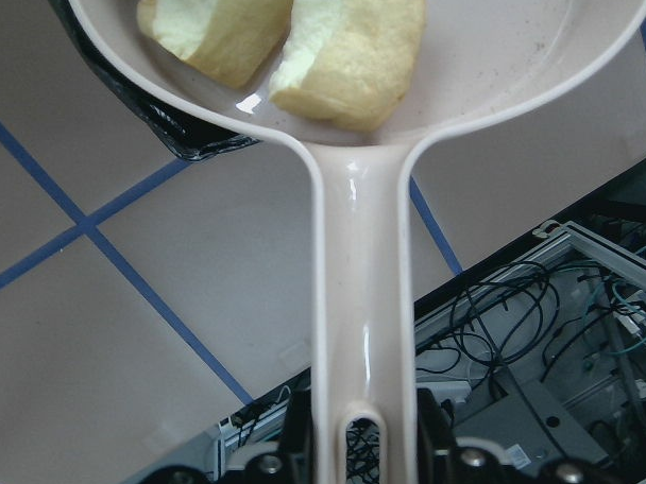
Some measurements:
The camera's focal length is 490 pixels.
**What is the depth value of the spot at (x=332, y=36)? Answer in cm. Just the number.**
19.6

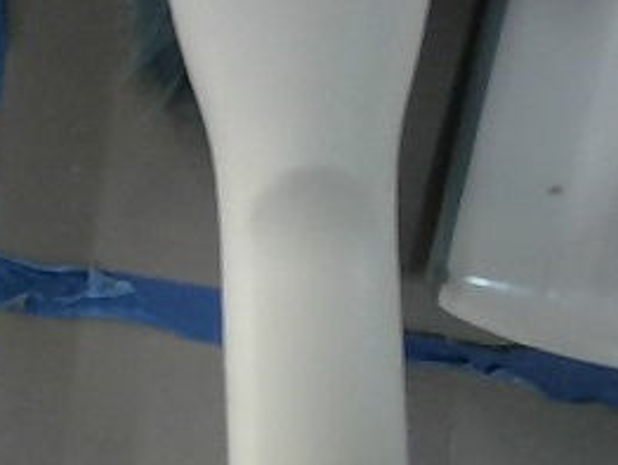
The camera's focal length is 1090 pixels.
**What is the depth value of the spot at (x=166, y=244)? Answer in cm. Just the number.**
19.2

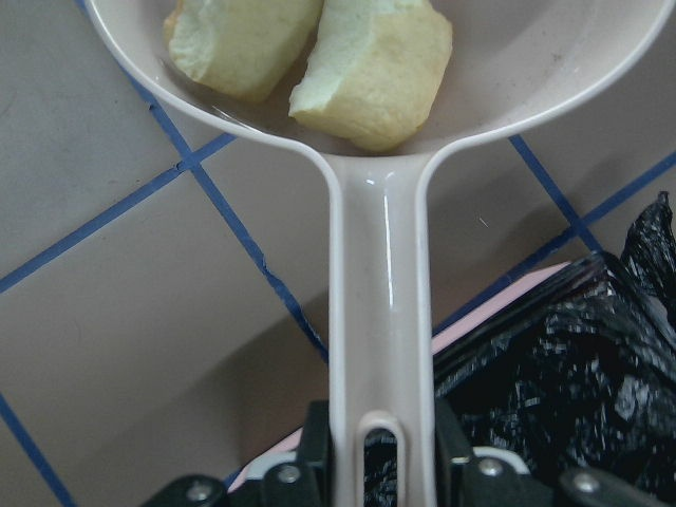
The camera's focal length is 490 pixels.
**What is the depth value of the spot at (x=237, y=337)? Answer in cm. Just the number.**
40.5

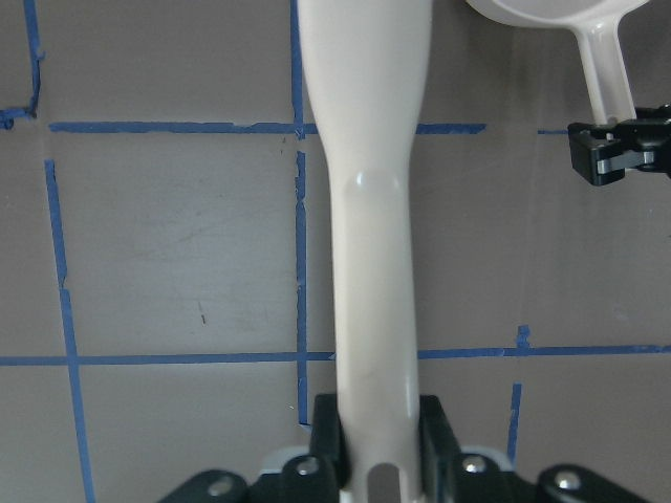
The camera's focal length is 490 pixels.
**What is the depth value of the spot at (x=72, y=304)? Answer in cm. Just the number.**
49.7

